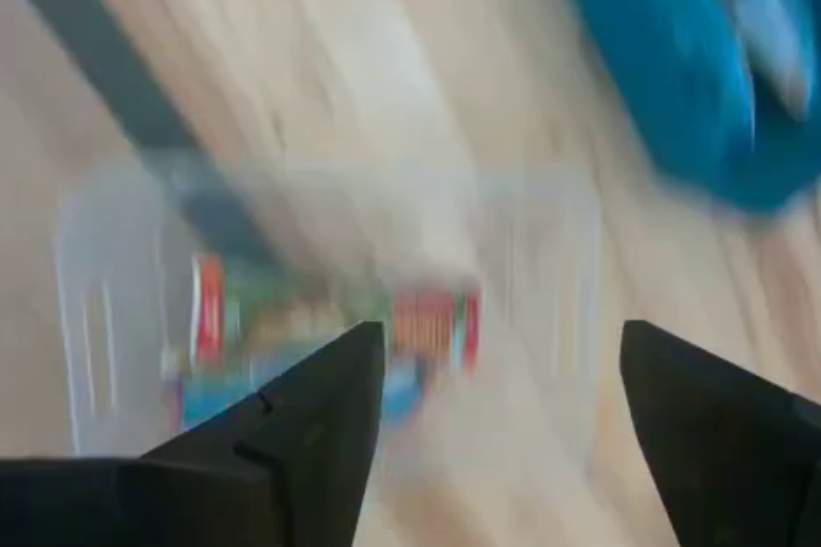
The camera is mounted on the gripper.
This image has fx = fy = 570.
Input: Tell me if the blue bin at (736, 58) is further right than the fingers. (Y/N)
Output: Y
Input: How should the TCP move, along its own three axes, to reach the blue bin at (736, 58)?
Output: 13.2 cm right, 4.4 cm up and 20.5 cm forward
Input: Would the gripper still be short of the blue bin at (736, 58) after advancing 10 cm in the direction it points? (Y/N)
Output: Y
